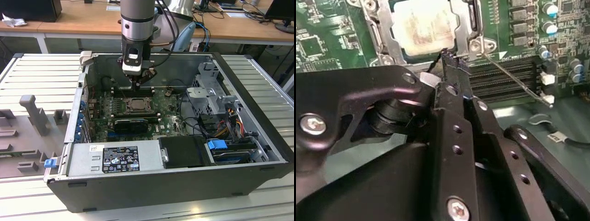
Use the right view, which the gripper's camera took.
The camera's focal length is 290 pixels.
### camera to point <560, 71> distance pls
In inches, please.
9 inches

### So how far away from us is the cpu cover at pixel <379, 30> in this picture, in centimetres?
21 centimetres

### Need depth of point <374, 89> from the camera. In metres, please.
0.09 metres

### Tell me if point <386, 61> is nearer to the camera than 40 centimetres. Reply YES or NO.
YES

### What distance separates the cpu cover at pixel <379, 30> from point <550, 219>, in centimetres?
17 centimetres

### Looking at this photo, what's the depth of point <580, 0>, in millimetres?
204 millimetres

